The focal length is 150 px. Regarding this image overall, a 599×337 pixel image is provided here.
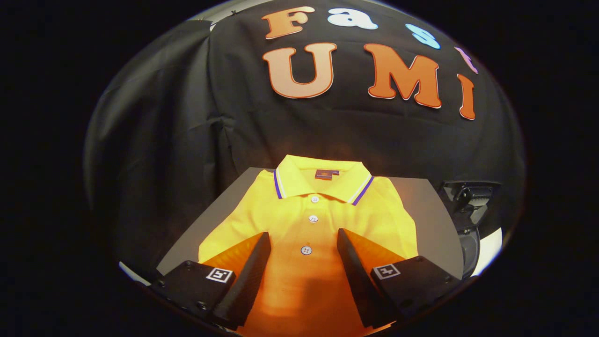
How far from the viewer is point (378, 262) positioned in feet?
0.243

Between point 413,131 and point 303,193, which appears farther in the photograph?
point 413,131

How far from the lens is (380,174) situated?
2.270ft

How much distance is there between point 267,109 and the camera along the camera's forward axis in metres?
0.635

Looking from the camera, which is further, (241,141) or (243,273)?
(241,141)

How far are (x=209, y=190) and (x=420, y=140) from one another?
1.040 meters

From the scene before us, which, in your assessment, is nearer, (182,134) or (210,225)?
(210,225)

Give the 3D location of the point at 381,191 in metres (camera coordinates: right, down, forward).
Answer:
(0.132, 0.041, 0.232)

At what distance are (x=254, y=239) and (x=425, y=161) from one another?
81.8cm

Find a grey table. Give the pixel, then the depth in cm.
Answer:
(421, 206), 19.0 cm

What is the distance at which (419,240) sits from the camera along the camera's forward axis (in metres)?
0.135

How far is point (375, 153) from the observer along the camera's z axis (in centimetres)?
63.8

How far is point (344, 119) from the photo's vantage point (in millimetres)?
588

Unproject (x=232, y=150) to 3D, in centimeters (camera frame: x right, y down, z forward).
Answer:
(-36.8, -12.4, 71.4)

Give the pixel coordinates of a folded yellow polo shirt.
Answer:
(309, 220)

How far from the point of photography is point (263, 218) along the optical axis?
0.620 ft

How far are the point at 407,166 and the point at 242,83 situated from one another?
93.1 cm

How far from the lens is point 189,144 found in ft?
1.586

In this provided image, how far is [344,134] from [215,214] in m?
0.590
